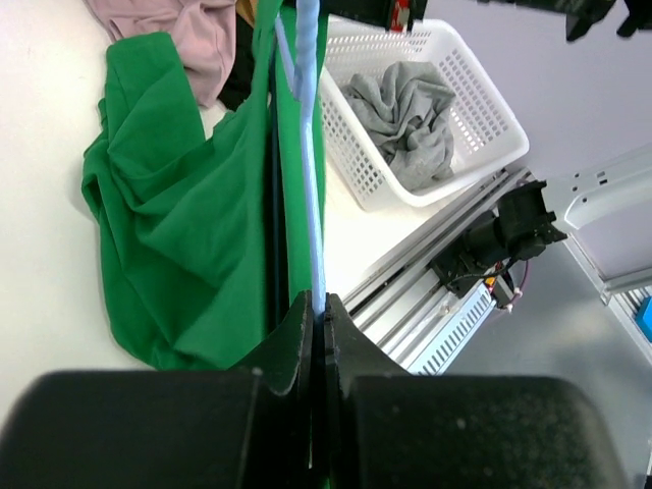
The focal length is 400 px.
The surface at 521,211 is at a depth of 51.6 cm.
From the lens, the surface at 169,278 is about 37.5 cm away.
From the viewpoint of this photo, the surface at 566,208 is 47.2 cm away.
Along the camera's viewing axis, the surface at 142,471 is 2.9 cm out.
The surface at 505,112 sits 65.0 cm from the camera.
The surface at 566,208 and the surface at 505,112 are 25.0 cm apart.
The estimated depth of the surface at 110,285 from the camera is 35.5 cm.
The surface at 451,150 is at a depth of 60.8 cm.
